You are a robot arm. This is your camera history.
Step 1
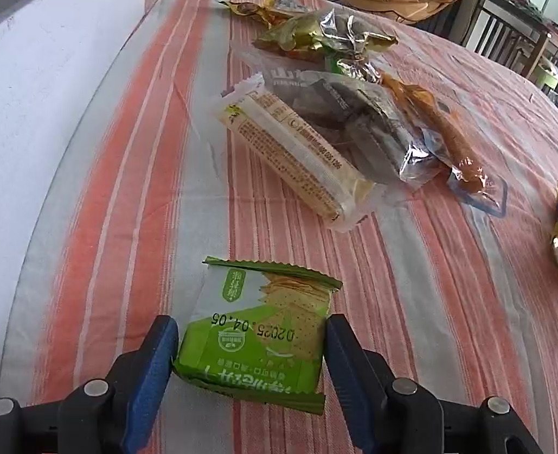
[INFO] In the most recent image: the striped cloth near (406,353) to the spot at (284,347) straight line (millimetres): 81
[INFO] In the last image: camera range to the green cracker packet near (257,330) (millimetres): 103
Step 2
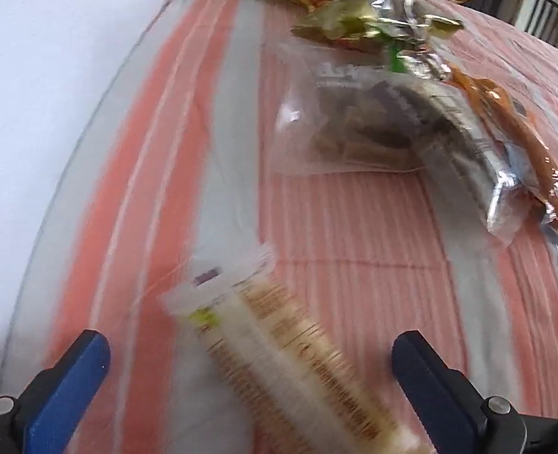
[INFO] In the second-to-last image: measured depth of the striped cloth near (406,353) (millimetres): 147
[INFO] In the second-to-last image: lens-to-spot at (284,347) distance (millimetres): 100
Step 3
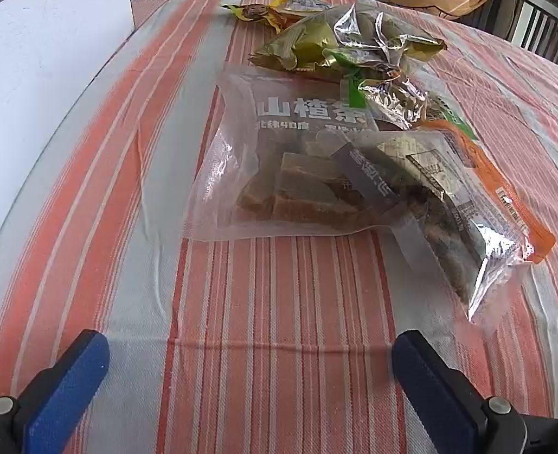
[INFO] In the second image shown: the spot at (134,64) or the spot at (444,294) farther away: spot at (134,64)
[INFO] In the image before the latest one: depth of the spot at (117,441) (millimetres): 89
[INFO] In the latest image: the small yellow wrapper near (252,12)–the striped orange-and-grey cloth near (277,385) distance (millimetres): 344
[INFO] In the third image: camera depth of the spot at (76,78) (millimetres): 205
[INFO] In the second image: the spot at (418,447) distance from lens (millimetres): 91
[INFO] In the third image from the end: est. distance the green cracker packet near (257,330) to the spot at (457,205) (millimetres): 193
